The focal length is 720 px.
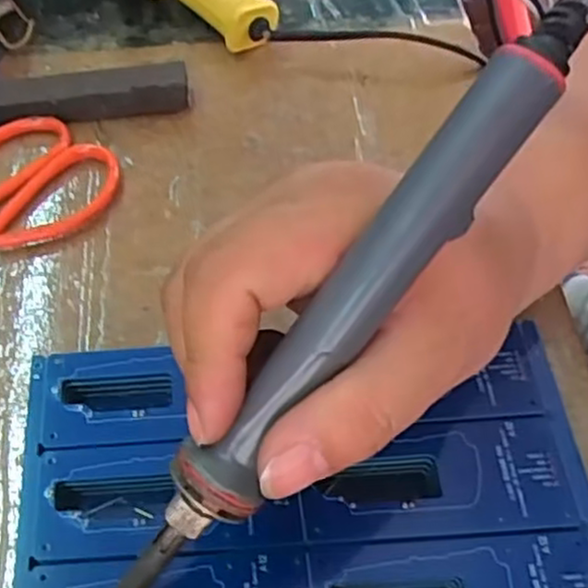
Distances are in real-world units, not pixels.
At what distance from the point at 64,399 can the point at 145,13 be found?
257 mm

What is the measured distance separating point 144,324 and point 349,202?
0.452ft

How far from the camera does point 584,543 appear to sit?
0.237 meters

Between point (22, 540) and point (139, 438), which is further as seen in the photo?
point (139, 438)

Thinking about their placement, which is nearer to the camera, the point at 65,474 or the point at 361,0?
the point at 65,474

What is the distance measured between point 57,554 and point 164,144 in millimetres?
213

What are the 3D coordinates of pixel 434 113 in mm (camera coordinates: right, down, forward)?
(68, -89, 384)

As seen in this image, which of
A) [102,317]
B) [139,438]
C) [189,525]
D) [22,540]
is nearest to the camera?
[189,525]

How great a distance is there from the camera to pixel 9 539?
24.3cm

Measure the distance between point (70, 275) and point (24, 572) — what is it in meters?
0.137

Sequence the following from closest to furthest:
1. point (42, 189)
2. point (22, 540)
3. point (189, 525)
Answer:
point (189, 525)
point (22, 540)
point (42, 189)

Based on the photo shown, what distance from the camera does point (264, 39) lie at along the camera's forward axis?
15.64 inches

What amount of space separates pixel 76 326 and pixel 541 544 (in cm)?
19.5

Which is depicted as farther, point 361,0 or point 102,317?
point 361,0

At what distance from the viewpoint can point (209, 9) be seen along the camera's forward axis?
0.399m

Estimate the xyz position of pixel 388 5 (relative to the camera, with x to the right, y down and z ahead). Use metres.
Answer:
(0.050, -0.160, 0.433)

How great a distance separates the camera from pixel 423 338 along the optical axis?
0.195 m

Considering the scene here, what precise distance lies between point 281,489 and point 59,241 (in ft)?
0.635

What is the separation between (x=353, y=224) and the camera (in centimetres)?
19.2

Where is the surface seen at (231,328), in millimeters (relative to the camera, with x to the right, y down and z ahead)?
(-16, 9, 181)

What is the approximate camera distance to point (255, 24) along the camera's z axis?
0.392 m

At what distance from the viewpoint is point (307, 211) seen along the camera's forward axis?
19.0 centimetres

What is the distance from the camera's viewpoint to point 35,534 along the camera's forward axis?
0.226 meters
